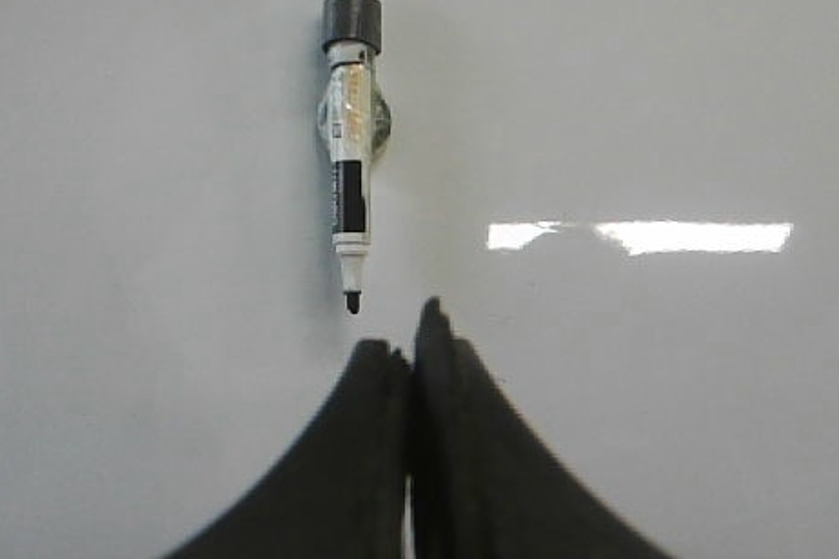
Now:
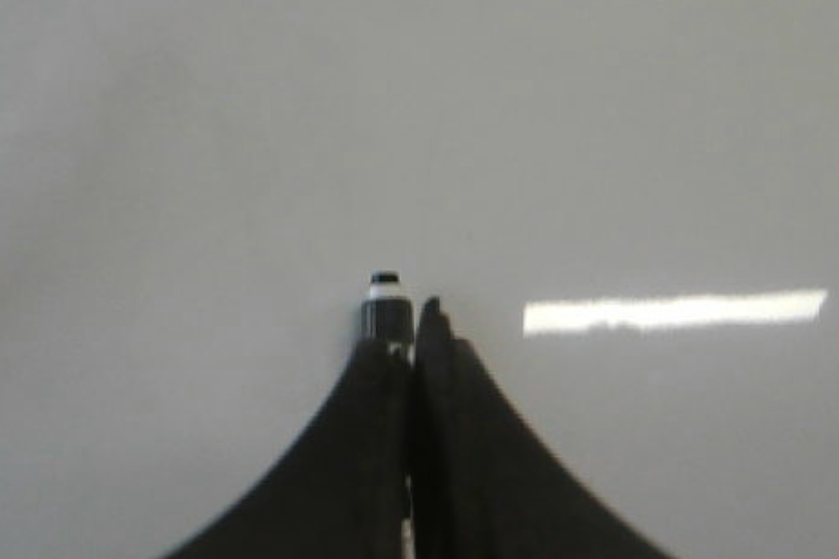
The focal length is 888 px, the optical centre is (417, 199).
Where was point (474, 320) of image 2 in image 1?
[449, 34]
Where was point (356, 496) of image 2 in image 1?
on the gripper
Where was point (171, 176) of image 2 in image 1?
out of view
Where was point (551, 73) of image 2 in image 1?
out of view
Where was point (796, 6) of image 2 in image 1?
out of view
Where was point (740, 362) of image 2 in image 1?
[737, 89]
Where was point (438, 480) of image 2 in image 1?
on the gripper
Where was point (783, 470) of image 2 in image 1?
[774, 204]
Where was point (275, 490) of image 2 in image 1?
on the gripper
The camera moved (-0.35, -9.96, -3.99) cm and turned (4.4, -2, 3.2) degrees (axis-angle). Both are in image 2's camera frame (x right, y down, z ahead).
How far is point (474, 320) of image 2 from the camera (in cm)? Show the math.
In image 1: (449, 34)
Lens distortion: small
Corrected for the turn = (449, 34) rotated by (-4.4, 2, -3.2) degrees = (472, 101)
Parallax in y = 101 - 320 = -219 px
Pixels from centre = 101 - 199 = -98 px
Depth = (focal length × move down - pixels from centre × move ahead) / parallax = (888 × (-9.96) - (-98) × (-3.99)) / (-219) = (-8844.48 - 391.02) / (-219) = -9235.5 / (-219) = 42.2 cm
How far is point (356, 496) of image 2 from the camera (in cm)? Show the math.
In image 1: it moves with the camera, so can't triangulate
Depth ≈ 8.2 cm
